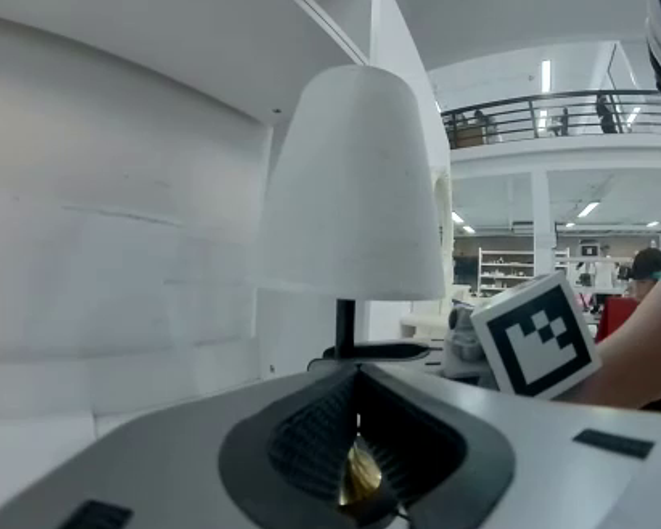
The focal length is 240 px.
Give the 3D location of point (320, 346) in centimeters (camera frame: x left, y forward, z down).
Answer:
(1.5, 34.8, 12.0)

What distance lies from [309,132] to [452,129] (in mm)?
3995

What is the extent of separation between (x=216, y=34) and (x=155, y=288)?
358mm

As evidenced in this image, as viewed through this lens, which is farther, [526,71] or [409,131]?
[526,71]

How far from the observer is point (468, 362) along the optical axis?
13.2 centimetres

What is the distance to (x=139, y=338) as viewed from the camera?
31.2 cm

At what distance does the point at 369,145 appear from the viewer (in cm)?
13.7

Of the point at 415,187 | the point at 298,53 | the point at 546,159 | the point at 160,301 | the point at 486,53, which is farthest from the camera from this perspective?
the point at 486,53

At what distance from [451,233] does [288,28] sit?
5.572 feet

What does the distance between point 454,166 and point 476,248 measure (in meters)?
3.327

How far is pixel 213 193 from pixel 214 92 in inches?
6.82

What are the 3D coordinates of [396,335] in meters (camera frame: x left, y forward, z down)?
(-0.281, 1.014, 0.311)

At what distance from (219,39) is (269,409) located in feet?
1.256

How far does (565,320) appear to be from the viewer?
9.7cm

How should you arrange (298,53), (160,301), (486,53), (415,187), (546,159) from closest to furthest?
1. (415,187)
2. (298,53)
3. (160,301)
4. (546,159)
5. (486,53)

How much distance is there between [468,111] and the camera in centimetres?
301.2

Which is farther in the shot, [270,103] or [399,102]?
[270,103]

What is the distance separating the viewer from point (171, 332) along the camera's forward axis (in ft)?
1.155

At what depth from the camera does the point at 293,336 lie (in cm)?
38.5

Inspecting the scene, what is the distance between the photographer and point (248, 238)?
1.450 feet

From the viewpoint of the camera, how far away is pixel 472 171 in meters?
2.892

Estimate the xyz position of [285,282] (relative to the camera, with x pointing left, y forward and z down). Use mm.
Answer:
(25, 134, 10)

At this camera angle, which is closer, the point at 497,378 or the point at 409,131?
the point at 497,378
